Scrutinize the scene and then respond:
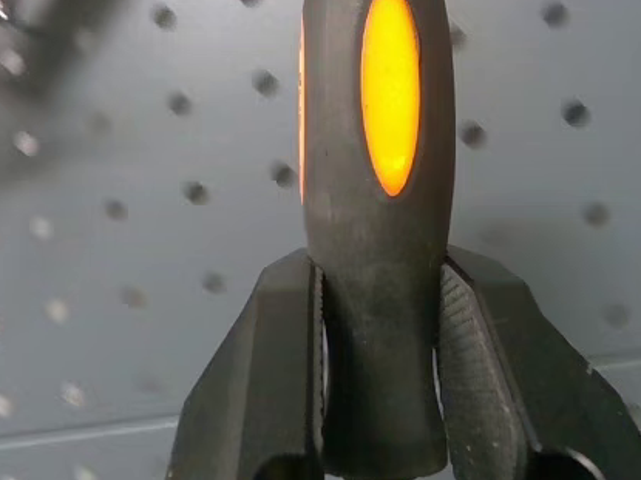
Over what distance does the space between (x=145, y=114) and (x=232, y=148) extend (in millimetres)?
28

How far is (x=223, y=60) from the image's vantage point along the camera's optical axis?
0.575 feet

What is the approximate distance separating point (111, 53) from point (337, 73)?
0.119m

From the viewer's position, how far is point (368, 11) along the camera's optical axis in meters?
0.083

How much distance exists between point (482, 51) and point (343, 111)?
97 millimetres

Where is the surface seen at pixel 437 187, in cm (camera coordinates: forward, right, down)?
(8.5, 1.6, -0.7)

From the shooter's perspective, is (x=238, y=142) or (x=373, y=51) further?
(x=238, y=142)

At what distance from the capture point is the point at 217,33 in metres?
0.175

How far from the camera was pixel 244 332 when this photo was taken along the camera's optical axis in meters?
0.074

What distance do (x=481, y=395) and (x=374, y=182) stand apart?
0.031 meters

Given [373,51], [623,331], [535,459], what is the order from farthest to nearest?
1. [623,331]
2. [373,51]
3. [535,459]

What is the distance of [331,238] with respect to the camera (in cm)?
8.6

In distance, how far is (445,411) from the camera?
86mm

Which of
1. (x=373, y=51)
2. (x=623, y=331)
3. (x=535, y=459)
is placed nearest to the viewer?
(x=535, y=459)

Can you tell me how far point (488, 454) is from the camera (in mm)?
68

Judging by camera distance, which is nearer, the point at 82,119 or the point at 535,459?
the point at 535,459

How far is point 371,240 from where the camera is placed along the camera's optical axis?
0.274 feet

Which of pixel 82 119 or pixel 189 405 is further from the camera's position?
pixel 82 119

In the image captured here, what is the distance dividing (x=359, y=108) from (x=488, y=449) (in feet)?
0.150

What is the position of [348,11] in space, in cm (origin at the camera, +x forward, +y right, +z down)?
(8.4, 0.4, -3.2)

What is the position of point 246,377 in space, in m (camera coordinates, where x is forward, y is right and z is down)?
(0.067, -0.008, 0.015)

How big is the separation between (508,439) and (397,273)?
28mm

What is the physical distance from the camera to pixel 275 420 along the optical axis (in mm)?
62
